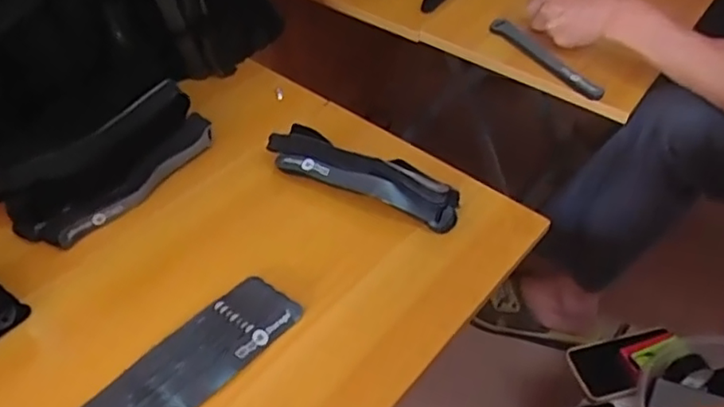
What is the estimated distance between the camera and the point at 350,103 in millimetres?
1348

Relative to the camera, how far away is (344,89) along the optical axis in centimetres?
130.9

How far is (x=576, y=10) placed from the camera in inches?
29.95

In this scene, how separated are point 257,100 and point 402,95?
1.989ft

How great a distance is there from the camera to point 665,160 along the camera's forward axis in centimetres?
75.7

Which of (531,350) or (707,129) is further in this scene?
(531,350)

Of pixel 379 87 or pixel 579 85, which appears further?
pixel 379 87

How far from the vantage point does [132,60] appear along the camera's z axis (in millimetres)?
628

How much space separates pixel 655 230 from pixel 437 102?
545mm

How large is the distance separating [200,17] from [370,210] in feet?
0.994

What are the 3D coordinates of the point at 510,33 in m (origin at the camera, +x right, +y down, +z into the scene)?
(0.202, -0.232, 0.816)

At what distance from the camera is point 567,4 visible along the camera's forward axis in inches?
30.26

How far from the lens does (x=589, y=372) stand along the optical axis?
85.5cm

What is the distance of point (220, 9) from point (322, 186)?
0.255 m

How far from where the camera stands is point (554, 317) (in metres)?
1.036

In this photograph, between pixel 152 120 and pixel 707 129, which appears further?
pixel 707 129

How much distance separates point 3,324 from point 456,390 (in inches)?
28.99

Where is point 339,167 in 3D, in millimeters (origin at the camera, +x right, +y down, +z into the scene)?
(-23, -36, 592)

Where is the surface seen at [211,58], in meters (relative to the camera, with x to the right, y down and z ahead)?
(-0.186, -0.179, 0.731)

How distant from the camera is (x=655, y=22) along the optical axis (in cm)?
70.3

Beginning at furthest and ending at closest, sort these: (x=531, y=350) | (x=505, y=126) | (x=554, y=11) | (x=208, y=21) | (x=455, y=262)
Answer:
(x=505, y=126)
(x=531, y=350)
(x=554, y=11)
(x=208, y=21)
(x=455, y=262)

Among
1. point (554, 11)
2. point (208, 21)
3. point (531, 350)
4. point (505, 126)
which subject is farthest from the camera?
point (505, 126)

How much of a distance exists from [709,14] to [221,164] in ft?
2.592
